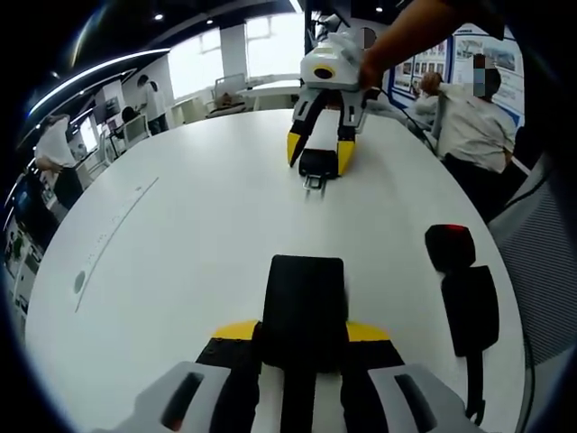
What's the distance to the surface at column 315, row 216 from the camera position?
a. 19.1 cm
b. 38.8 cm
c. 4.6 cm
d. 9.4 cm
-> a
Estimate the real-world distance between the surface at column 386, row 234 and the surface at column 419, row 164.
a. 10.6 cm
b. 5.4 cm
c. 21.0 cm
-> c
Tell me how far into the scene the surface at column 386, row 234 sits, measured from the camera.
a. 32.3 cm
b. 60.4 cm
c. 17.3 cm
d. 9.3 cm
-> c
Range to the surface at column 158, row 296?
a. 13.0 cm
b. 25.5 cm
-> a
Quick check: how far is the surface at column 266, row 219 from the surface at column 380, row 140?
a. 227.1 cm
b. 61.1 cm
c. 117.8 cm
d. 31.7 cm
-> d
what depth is the surface at column 306, row 173 at
a. 15.1 cm
b. 23.7 cm
c. 58.3 cm
d. 37.1 cm
-> b
